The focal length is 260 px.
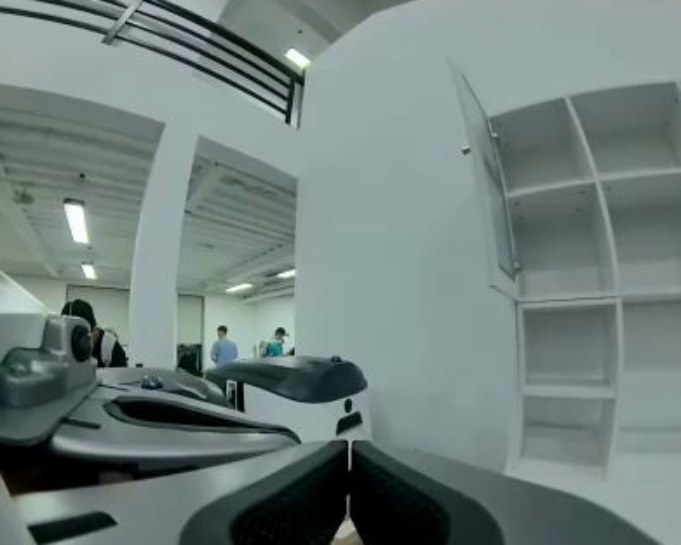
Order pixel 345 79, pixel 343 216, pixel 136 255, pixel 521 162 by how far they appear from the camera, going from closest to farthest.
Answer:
pixel 521 162 < pixel 136 255 < pixel 343 216 < pixel 345 79

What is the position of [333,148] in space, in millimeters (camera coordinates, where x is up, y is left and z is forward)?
(823, 51, 1716)

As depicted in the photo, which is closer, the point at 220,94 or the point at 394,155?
the point at 394,155

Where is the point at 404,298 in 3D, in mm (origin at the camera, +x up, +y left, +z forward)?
(-114, -291, 1161)

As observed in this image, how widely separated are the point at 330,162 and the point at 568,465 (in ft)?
6.30

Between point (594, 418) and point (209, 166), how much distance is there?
258.0cm

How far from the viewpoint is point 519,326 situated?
623mm

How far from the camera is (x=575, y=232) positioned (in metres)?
0.72

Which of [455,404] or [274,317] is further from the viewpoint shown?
[274,317]

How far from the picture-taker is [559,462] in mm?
572

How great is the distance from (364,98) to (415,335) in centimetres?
150.2

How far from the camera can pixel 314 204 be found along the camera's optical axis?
1.75m

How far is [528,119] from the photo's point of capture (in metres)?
0.74

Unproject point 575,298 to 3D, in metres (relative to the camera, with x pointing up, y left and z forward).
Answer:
(-0.044, -0.596, 0.528)

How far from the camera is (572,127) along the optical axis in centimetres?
64.5

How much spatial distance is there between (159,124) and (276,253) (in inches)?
108.42

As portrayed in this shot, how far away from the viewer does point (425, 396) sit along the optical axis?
99.3 cm

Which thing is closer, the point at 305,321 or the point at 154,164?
the point at 154,164

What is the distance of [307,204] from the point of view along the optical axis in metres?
1.81

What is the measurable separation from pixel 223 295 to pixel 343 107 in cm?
478.9

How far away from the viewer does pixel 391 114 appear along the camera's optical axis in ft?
4.64

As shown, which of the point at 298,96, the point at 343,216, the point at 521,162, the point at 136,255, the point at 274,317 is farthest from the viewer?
the point at 274,317

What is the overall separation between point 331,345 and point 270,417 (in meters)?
0.68
